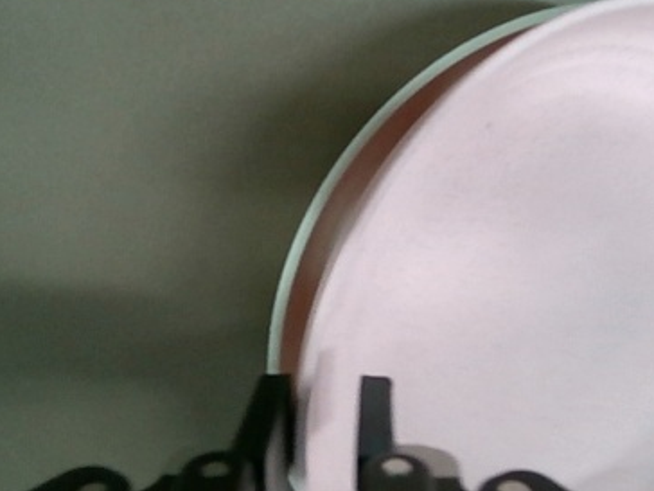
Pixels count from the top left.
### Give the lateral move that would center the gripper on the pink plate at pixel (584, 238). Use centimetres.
Something like 7.5 cm to the right.

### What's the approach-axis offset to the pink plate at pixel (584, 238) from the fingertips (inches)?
The pink plate at pixel (584, 238): 1.9 in.

